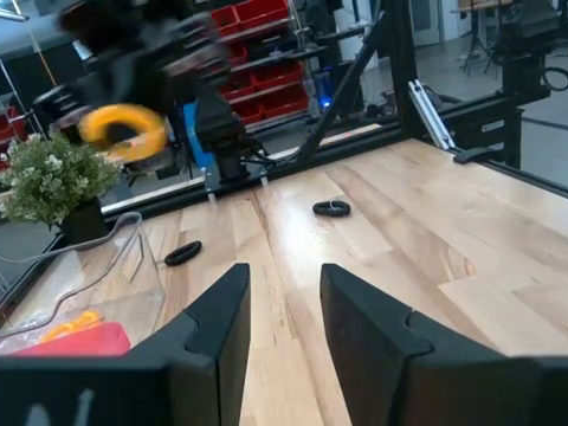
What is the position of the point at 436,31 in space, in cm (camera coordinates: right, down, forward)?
(173.9, -209.3, 455.4)

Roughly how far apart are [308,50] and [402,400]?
374.7cm

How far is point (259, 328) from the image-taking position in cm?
37.7

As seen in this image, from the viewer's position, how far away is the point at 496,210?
470 millimetres

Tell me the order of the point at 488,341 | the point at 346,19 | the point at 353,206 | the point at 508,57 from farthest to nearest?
the point at 346,19 > the point at 508,57 > the point at 353,206 > the point at 488,341

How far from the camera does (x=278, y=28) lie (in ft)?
11.684

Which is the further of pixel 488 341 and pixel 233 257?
pixel 233 257

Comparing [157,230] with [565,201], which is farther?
[157,230]

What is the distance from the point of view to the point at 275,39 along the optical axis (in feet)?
11.744

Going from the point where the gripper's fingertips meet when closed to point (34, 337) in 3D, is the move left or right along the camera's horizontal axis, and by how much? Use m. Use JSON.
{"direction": "left", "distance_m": 0.313}

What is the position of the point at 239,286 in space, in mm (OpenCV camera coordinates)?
(-10, 17, 87)

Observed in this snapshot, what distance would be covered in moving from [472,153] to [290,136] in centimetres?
288.2

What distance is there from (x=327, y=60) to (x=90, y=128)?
3555 mm

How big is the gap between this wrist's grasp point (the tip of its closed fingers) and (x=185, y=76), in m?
0.254

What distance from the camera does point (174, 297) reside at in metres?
0.463

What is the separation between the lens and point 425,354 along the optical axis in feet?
0.200

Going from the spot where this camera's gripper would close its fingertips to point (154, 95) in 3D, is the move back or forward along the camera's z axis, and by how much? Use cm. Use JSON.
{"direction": "forward", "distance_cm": 19.4}

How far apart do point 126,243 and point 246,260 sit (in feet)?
0.891

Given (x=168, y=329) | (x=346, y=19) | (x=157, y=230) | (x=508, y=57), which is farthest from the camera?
(x=346, y=19)

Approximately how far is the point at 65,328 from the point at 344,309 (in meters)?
0.473

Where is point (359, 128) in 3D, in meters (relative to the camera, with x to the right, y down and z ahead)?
(0.165, -0.189, 0.873)

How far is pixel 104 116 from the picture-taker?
0.888 ft

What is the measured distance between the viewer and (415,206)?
0.528m

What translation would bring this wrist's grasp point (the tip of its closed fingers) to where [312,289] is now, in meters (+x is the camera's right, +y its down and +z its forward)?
(0.029, 0.062, 0.306)

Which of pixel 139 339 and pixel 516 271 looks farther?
pixel 139 339

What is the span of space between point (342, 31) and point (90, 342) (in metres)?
3.936

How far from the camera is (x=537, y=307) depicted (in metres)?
0.324
